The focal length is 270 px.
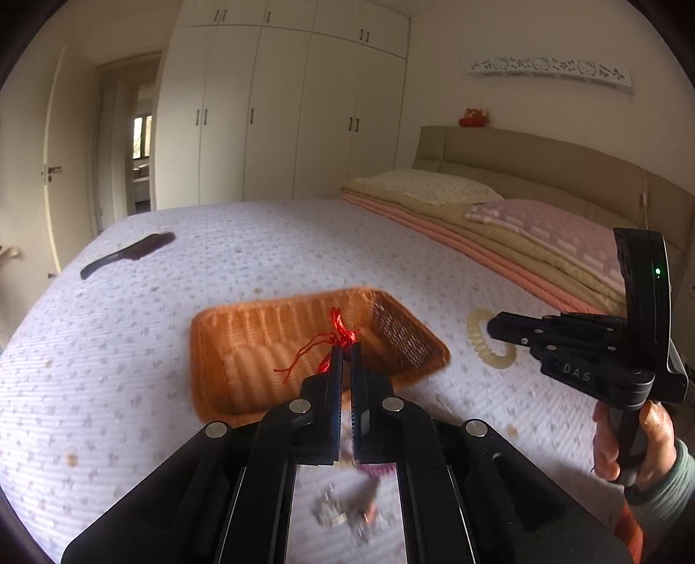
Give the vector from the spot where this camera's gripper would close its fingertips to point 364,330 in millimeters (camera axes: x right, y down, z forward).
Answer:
(28, 34, 284)

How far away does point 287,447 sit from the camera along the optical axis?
6.1cm

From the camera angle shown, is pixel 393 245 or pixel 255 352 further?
pixel 393 245

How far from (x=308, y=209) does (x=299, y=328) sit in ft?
3.121

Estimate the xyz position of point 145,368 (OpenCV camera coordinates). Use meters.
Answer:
(-0.273, 0.111, 0.275)

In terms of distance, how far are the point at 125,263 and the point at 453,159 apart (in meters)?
1.793

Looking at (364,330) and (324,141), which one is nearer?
(364,330)

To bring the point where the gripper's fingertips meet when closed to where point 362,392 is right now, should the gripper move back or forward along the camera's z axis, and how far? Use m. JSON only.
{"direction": "back", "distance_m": 0.042}

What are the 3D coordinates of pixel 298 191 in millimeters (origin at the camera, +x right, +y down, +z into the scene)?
(-397, -788, 2083)

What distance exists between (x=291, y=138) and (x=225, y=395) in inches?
81.07

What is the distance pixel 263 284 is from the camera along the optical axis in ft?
1.730

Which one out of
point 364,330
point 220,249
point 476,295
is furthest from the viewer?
point 220,249

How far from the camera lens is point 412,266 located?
0.716 meters

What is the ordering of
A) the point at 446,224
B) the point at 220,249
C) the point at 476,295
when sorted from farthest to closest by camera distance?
1. the point at 446,224
2. the point at 220,249
3. the point at 476,295

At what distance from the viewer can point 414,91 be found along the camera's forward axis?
6.206 ft

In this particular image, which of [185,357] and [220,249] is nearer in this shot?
[185,357]

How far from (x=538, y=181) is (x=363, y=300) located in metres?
1.274

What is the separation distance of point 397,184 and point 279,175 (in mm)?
1093

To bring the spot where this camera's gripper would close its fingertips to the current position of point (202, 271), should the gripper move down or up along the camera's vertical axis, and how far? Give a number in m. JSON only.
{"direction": "up", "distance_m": 0.070}

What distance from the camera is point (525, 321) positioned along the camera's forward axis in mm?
178

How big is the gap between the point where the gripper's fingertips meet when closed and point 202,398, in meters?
0.162

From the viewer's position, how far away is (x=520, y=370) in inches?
14.34

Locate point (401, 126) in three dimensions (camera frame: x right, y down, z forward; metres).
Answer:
(0.515, -1.517, 2.152)

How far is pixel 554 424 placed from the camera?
253mm

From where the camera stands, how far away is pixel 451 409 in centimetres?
29.5

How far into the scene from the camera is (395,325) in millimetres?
386

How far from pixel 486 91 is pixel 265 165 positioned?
1742 millimetres
